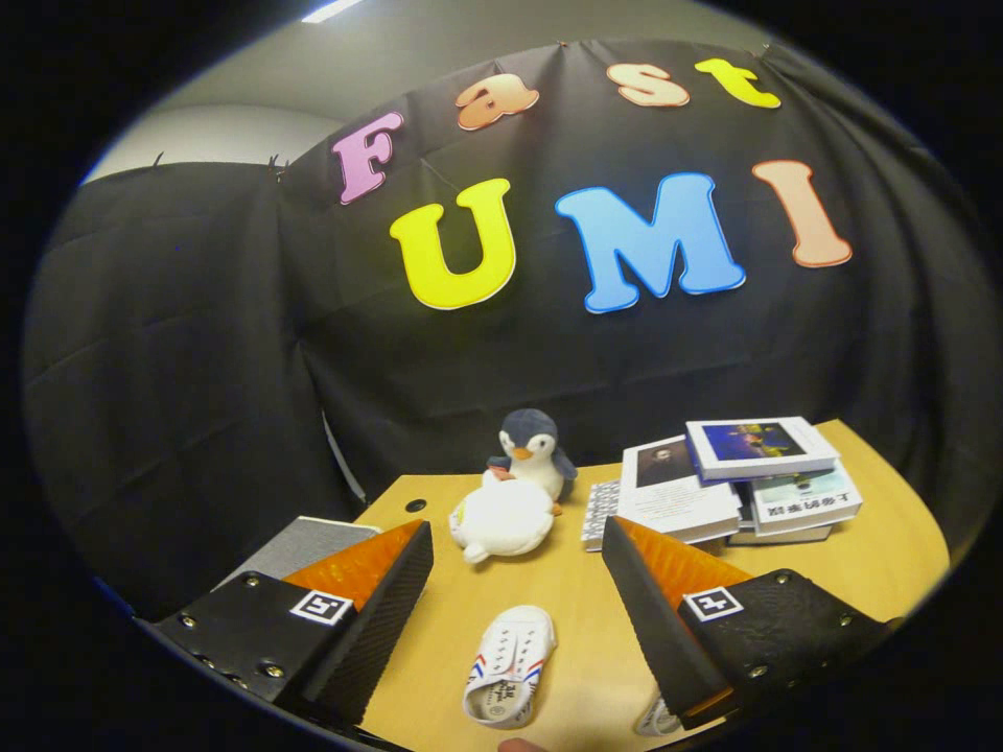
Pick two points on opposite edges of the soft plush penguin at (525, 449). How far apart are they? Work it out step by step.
True size ≈ 13.5 cm
Endpoints: (500, 442), (571, 463)
Size in the image = √((571 − 500)² + (463 − 442)²) = 74 px
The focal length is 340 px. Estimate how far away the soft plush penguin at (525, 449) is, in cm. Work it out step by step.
Distance = focal length × true size / size in the image = 340 × 13.5 / 74 = 62.0 cm
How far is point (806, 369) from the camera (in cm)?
54.2
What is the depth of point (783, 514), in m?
0.327
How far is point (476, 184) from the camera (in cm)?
66.0
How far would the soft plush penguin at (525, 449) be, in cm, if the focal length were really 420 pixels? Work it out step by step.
Distance = focal length × true size / size in the image = 420 × 13.5 / 74 = 76.6 cm
